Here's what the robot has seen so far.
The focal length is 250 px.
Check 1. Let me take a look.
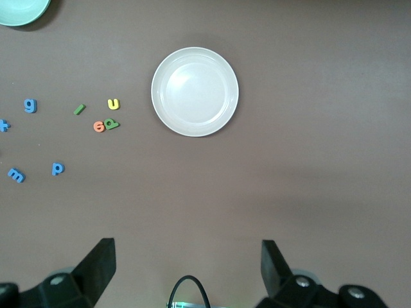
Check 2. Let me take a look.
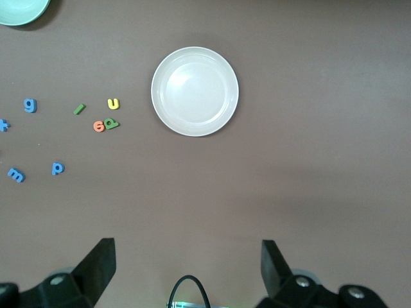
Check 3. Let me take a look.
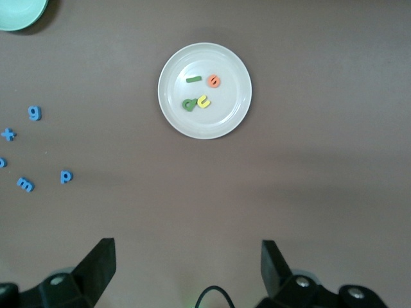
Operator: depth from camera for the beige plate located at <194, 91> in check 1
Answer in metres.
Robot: 0.582 metres from the camera.
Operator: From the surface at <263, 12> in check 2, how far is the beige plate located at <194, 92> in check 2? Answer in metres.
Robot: I get 0.233 metres.
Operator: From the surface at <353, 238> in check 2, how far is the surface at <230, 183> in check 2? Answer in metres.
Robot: Somewhere around 0.359 metres.
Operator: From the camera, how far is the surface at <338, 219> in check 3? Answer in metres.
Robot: 0.596 metres, roughly.
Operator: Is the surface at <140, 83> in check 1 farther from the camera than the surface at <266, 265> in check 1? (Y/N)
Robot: Y
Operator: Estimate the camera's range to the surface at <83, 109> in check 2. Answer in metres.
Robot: Close to 0.603 metres.
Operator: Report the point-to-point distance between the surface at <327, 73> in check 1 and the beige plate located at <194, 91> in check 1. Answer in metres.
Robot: 0.309 metres
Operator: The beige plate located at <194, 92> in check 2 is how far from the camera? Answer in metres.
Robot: About 0.582 metres from the camera.
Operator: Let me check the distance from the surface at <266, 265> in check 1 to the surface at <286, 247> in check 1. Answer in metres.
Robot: approx 0.580 metres
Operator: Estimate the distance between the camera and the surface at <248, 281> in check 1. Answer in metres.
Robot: The camera is 0.684 metres from the surface at <248, 281> in check 1.
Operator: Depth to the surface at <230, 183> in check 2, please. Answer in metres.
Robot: 0.629 metres or so.
